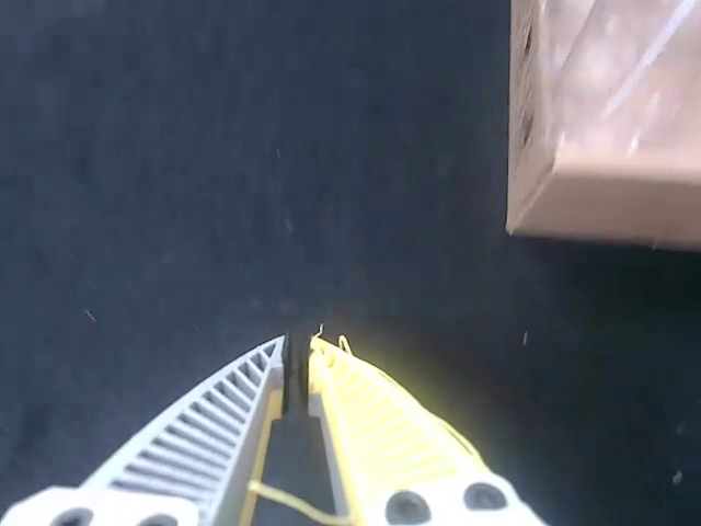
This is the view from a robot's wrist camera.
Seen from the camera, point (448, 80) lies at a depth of 213 millimeters.
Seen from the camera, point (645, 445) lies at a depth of 162 millimeters.
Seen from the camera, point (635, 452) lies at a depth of 161 millimeters.
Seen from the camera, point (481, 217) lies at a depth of 192 millimeters.
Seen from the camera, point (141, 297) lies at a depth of 200 millimeters.
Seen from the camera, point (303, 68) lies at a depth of 225 millimeters.
